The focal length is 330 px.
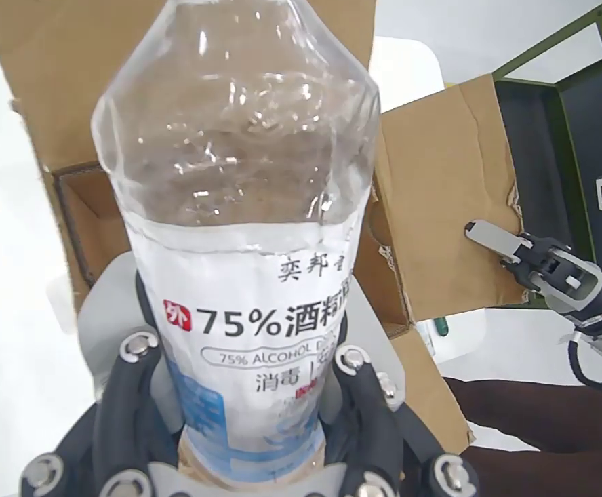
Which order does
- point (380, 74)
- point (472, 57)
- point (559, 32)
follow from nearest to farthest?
1. point (380, 74)
2. point (559, 32)
3. point (472, 57)

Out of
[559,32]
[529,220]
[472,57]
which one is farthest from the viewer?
[472,57]

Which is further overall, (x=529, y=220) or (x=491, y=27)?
(x=491, y=27)

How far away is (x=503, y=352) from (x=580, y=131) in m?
0.990

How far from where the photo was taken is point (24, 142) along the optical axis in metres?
0.368

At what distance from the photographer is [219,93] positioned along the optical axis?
0.063 metres

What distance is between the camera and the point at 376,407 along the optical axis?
0.257 ft

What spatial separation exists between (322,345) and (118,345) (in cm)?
6.1

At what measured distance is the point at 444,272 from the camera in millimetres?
385

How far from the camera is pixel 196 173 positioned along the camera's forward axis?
0.064 metres

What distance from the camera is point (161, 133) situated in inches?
2.47

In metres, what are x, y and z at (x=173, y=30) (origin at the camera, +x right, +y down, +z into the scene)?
(-0.025, -0.044, 0.065)

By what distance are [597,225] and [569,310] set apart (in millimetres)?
984

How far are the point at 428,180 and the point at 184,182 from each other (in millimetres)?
359

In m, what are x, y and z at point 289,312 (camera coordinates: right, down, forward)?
(-0.003, 0.015, 0.078)

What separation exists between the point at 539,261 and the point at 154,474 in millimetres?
366

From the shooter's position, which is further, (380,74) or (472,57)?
(472,57)

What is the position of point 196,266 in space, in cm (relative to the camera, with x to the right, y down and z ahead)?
(-2.3, 0.4, 6.9)

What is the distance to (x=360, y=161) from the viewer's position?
0.077 metres

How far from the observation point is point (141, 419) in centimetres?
7.1

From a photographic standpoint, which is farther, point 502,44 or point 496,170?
point 502,44

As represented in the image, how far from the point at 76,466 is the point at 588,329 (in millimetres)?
428

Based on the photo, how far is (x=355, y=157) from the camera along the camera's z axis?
0.076m
